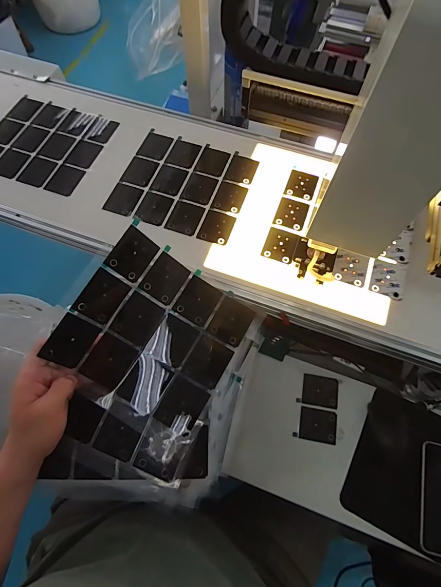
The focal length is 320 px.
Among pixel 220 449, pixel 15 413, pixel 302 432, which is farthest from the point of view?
pixel 302 432

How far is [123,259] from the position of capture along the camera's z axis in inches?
17.22

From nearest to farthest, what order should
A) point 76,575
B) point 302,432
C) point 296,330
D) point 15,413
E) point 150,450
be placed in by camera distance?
point 76,575 < point 15,413 < point 150,450 < point 302,432 < point 296,330

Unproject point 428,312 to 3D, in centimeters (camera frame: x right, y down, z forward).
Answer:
(32.7, 2.9, 50.2)

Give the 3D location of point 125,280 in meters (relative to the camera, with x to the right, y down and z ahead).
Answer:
(-0.134, -0.018, 0.448)

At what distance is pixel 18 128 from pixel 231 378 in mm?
670

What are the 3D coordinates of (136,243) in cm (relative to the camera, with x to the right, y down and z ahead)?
(-11.5, -6.9, 44.1)

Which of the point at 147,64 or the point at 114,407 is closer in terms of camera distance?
the point at 114,407

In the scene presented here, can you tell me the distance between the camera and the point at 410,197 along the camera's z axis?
31.1 centimetres

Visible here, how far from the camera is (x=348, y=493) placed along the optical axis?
0.535m

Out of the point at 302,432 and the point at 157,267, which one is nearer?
the point at 157,267

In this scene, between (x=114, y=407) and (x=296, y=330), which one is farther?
(x=296, y=330)

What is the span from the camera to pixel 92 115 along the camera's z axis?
67.6 centimetres

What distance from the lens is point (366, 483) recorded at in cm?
53.6

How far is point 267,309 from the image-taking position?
506mm

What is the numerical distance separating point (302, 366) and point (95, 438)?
381 mm

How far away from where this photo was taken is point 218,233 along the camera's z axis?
55.5cm

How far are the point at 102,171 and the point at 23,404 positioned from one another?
0.435m

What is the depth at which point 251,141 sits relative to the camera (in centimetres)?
64.2

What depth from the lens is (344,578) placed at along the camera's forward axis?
859mm

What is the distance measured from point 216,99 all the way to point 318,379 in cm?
76.3

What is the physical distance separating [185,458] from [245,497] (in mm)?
257

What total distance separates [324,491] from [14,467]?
467 millimetres
